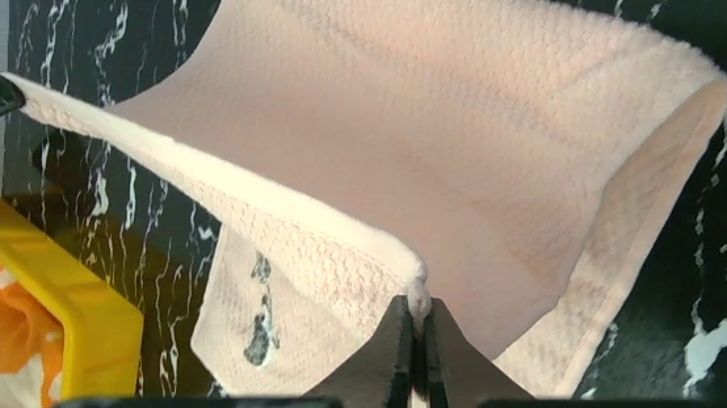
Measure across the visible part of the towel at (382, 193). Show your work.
Physical span ≈ 28.0 cm
Edges: (23, 90), (639, 268)
Span in the image = √((639 − 23)² + (268 − 90)²) = 641 px
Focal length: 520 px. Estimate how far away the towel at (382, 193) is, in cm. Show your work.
Depth = focal length × physical span ÷ span in the image = 520 × 28.0 ÷ 641 = 22.7 cm
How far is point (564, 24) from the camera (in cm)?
20.7
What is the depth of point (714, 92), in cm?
18.6
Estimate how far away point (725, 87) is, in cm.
18.4
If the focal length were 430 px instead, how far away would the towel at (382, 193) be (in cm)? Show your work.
Depth = focal length × physical span ÷ span in the image = 430 × 28.0 ÷ 641 = 18.8 cm
